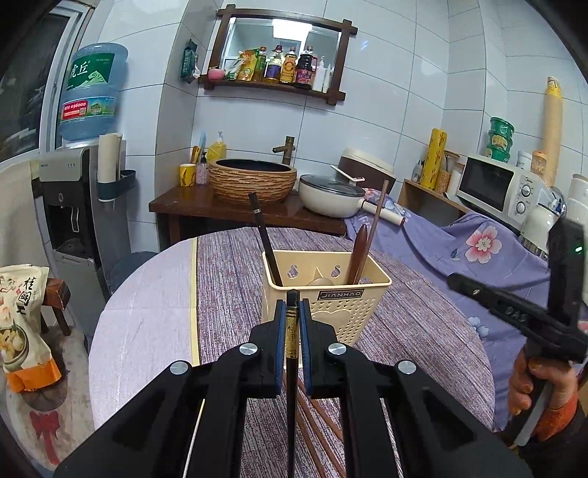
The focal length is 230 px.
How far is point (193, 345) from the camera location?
11.15 inches

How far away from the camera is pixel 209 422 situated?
0.04 m

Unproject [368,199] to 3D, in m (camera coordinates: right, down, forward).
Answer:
(0.310, -0.203, 0.895)

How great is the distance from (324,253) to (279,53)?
111.6 cm

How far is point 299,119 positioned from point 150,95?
0.75 meters

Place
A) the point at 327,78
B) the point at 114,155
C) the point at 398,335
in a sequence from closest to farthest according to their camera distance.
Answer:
the point at 398,335 < the point at 114,155 < the point at 327,78

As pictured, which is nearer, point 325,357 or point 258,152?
point 325,357

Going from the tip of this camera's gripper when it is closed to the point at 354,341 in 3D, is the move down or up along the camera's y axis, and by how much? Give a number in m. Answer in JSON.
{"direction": "down", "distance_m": 0.096}

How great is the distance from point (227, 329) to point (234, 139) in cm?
104.3

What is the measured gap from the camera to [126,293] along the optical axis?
0.33 metres

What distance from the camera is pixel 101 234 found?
62.8 cm

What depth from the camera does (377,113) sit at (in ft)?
3.44

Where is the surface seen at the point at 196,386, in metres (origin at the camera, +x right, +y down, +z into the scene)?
(-0.034, 0.048, 0.062)

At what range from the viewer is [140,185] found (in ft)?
2.48

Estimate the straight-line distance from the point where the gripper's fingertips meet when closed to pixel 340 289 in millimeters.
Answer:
102

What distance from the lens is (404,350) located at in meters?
0.33

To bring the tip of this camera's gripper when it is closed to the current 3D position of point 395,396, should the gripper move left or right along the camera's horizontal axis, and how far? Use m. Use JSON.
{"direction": "right", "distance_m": 0.034}

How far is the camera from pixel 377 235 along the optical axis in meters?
0.83

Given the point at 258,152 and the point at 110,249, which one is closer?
the point at 110,249

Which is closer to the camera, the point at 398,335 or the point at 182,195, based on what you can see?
the point at 398,335

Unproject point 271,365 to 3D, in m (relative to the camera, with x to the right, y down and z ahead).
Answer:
(-0.008, 0.042, 0.072)

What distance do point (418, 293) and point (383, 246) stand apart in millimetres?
344

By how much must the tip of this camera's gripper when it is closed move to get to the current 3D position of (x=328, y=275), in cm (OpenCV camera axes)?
(4.6, 0.2, 16.2)

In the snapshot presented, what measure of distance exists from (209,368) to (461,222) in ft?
3.27

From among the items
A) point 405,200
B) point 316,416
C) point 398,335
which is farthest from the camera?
point 405,200

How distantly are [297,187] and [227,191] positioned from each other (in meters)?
0.42

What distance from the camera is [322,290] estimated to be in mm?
215
